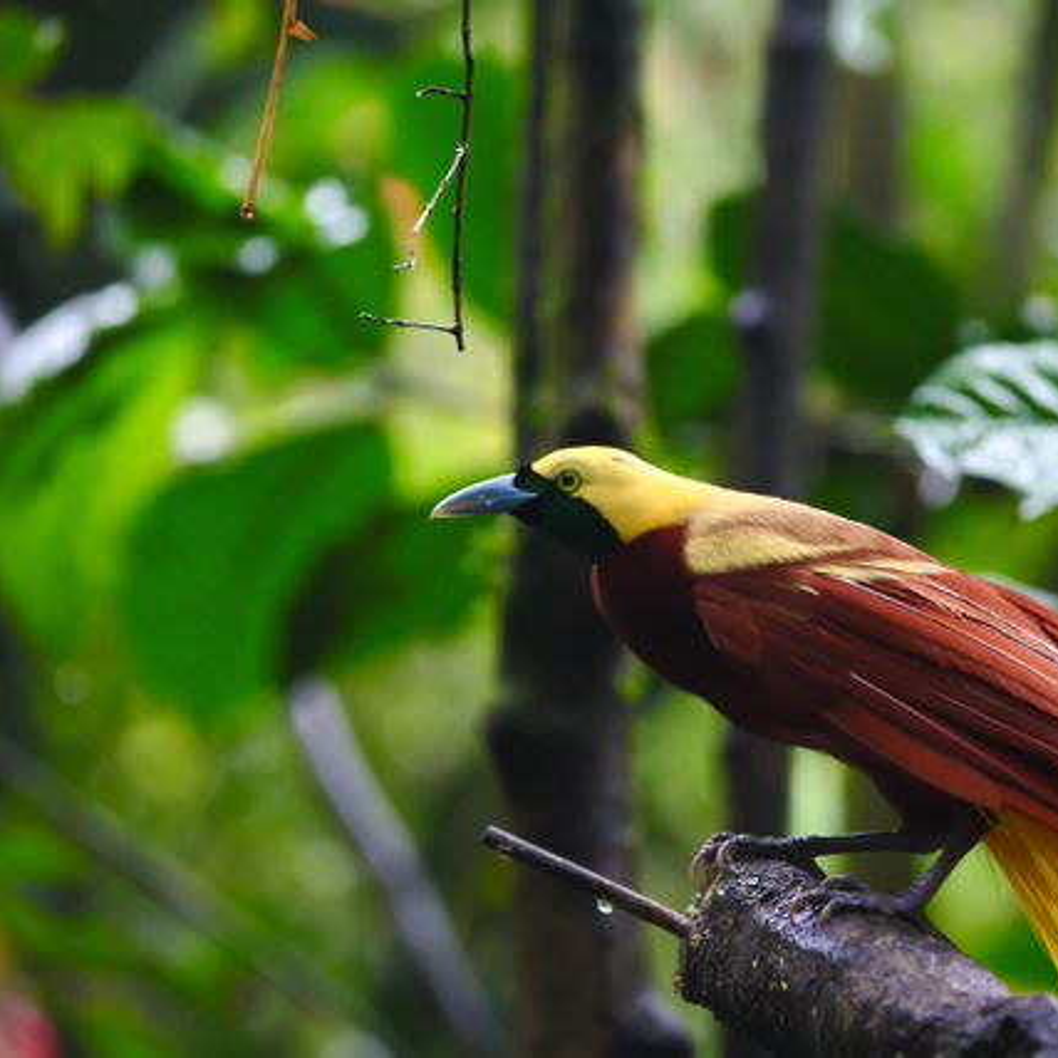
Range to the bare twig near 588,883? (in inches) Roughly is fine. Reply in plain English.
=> The z-distance from the camera to the bare twig near 588,883 is 19 inches.
